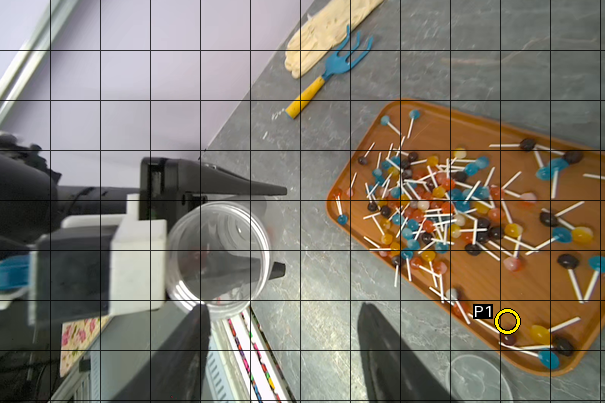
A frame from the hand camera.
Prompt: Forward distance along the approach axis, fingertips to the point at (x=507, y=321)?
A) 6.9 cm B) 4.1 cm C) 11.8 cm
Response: C)

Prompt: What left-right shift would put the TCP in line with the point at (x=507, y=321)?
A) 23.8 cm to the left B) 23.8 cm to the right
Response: B)

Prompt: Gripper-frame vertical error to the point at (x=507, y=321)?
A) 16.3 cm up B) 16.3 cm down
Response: B)

